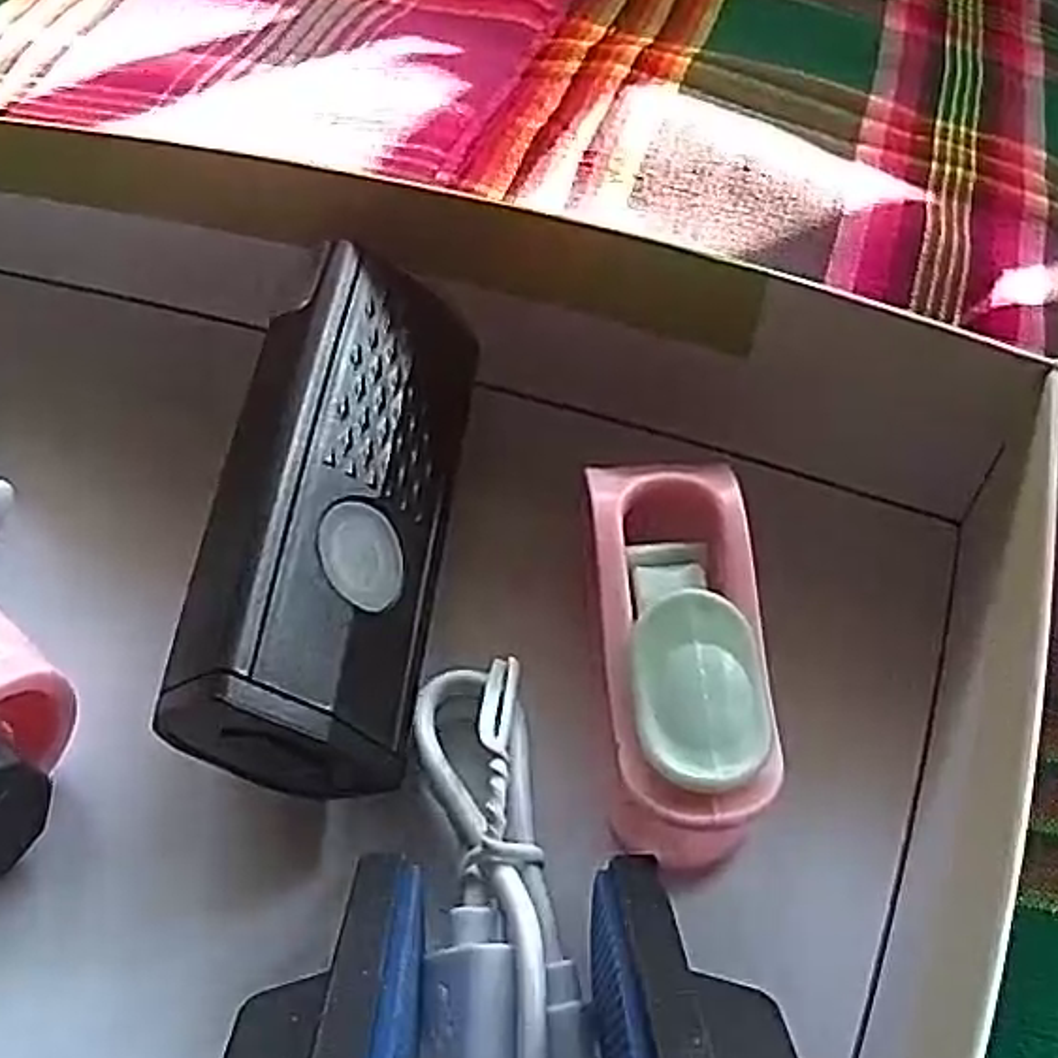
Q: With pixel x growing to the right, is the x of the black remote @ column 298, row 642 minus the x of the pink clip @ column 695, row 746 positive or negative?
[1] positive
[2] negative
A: 2
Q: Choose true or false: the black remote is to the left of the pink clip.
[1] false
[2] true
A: 2
